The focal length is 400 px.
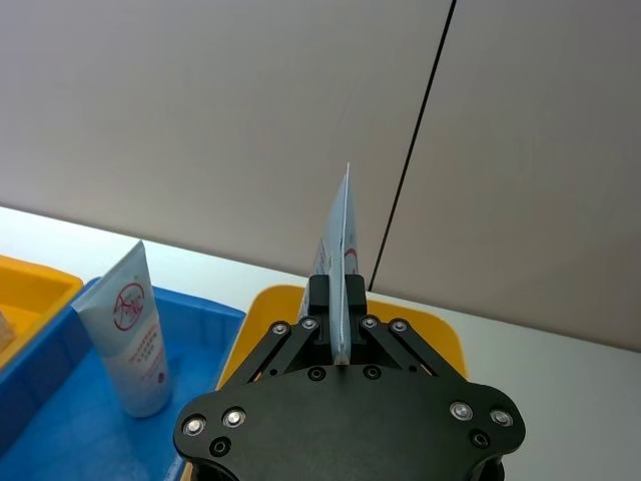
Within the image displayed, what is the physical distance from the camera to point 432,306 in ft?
1.813

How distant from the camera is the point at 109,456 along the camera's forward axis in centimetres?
34.3

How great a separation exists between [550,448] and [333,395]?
1.407 feet

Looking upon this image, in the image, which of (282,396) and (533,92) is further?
(533,92)

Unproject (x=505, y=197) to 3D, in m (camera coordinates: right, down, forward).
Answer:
(0.200, -0.045, 0.427)

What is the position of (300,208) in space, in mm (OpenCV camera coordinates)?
(-26, -37, 490)

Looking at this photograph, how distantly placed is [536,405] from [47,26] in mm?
677

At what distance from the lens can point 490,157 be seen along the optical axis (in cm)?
40.2

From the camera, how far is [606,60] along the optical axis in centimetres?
33.6

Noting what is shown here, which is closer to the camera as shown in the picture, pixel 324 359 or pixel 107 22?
pixel 324 359

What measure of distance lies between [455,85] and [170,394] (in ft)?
1.342

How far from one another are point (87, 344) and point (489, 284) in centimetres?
47.3

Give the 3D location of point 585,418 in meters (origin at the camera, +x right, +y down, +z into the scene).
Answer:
(0.306, 0.208, 0.452)

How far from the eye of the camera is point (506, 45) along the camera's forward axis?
343 mm

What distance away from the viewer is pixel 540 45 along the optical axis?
339 mm

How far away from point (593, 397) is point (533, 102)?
1.201ft

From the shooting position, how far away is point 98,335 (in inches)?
11.03

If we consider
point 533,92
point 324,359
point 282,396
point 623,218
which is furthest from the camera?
point 623,218

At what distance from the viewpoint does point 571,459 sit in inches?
16.22

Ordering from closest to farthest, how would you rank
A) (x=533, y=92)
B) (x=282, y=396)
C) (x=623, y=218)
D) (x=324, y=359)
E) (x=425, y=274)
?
(x=282, y=396) → (x=324, y=359) → (x=533, y=92) → (x=623, y=218) → (x=425, y=274)

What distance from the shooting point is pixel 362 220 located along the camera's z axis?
1.588 feet

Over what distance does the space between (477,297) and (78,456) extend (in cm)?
47.2
